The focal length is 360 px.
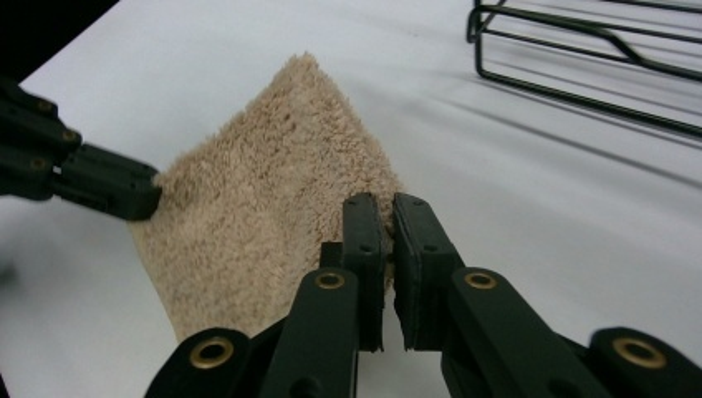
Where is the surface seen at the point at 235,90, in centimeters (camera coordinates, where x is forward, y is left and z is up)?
(27.9, 8.9, 8.4)

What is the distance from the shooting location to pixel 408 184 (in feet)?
0.641

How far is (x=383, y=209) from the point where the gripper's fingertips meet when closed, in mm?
7

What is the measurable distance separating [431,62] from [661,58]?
0.396ft

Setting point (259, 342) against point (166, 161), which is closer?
point (259, 342)

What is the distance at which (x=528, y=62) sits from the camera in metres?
0.211

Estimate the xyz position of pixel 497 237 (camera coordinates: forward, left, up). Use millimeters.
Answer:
(168, -69, -18)

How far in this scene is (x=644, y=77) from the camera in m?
0.186

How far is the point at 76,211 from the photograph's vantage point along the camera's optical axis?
10.41 inches

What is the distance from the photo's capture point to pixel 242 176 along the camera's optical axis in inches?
7.19

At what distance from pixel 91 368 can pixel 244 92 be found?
0.201 metres

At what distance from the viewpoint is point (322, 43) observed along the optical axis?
0.902 ft

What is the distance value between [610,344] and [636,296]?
11.5cm

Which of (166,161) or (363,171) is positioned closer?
(363,171)

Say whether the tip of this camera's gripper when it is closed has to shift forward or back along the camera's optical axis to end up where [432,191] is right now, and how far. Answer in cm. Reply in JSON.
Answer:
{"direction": "forward", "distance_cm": 7.7}

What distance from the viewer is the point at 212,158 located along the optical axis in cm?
19.1

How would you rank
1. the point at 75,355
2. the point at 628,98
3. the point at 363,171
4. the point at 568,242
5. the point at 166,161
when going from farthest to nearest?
1. the point at 166,161
2. the point at 75,355
3. the point at 628,98
4. the point at 568,242
5. the point at 363,171

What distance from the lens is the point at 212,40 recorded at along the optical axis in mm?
323

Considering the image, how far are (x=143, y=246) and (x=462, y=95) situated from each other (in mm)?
196

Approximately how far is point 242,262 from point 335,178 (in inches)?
2.57

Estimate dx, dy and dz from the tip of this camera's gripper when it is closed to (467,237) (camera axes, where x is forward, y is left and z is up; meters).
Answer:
(0.060, -0.047, -0.012)

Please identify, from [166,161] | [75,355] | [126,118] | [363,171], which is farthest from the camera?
[126,118]

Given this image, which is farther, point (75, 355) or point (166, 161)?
point (166, 161)

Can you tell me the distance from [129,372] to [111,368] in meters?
0.013

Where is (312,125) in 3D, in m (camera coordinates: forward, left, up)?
(0.162, 0.017, 0.033)

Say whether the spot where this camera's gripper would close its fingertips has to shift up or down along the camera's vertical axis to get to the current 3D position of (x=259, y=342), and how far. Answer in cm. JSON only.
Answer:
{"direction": "down", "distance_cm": 1.8}

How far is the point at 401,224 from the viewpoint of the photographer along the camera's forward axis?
0.304 ft
